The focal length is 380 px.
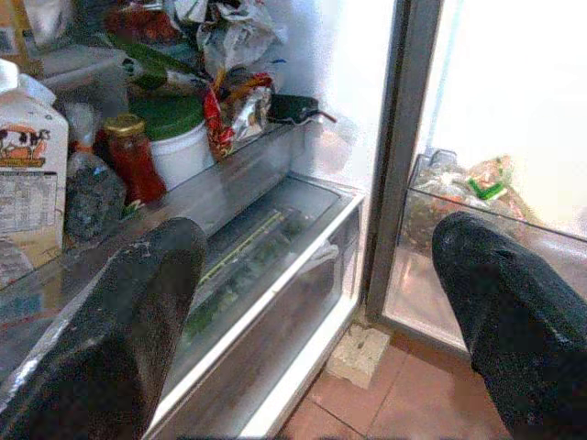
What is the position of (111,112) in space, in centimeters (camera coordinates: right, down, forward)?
(-20.2, -11.9, 40.1)

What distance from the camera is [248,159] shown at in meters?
0.537

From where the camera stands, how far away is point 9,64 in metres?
0.276

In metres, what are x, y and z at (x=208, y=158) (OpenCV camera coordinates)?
(-0.114, -0.082, 0.479)

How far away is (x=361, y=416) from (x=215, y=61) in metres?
0.691

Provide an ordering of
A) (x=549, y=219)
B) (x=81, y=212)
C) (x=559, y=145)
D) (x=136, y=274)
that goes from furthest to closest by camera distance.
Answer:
(x=549, y=219) → (x=559, y=145) → (x=81, y=212) → (x=136, y=274)

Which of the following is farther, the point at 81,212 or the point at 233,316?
the point at 233,316

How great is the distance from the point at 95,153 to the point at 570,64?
49.1cm

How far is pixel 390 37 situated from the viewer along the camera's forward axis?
0.460 meters

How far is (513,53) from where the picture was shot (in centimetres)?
39.5

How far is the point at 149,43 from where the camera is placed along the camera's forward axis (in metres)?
0.492

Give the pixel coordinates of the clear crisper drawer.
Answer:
(275, 275)

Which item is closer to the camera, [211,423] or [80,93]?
[80,93]

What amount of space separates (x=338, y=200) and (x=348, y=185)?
30 mm

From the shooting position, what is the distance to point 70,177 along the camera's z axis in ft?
1.137

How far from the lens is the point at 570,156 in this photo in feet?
1.363

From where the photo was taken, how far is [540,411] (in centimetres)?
6.1

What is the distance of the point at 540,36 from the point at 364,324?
599 millimetres
